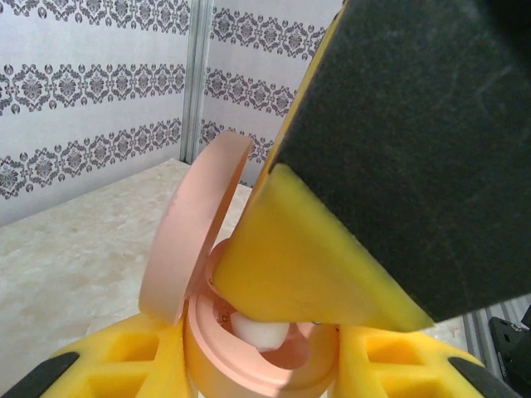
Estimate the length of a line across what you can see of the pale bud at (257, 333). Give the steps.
True span: about 1.2 cm
Edges: (233, 328), (284, 339)
Span in the image = sqrt((284 - 233)^2 + (339 - 328)^2) = 52 px
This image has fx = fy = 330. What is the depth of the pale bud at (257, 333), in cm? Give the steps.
Distance = focal length * true span / span in the image = 330 * 1.2 / 52 = 7.6 cm
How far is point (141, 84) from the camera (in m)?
0.698
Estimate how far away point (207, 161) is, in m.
0.072
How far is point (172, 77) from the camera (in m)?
0.777
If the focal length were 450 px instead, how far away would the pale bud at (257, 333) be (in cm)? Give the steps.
Distance = focal length * true span / span in the image = 450 * 1.2 / 52 = 10.4 cm
